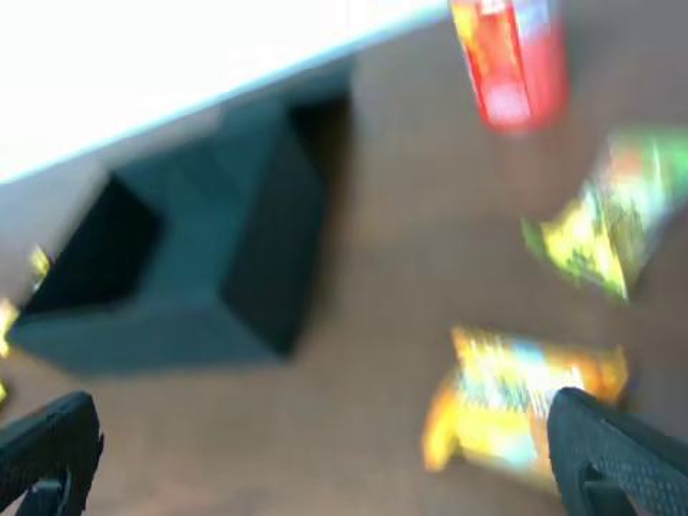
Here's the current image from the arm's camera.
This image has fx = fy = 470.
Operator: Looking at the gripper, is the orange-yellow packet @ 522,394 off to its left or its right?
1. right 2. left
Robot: 1. right
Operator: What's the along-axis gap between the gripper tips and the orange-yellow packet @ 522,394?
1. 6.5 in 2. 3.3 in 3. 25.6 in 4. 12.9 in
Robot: 2. 3.3 in
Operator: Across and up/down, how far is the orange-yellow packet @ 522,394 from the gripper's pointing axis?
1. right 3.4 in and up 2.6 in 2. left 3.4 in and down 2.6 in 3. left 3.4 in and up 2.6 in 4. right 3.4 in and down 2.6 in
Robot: 4. right 3.4 in and down 2.6 in
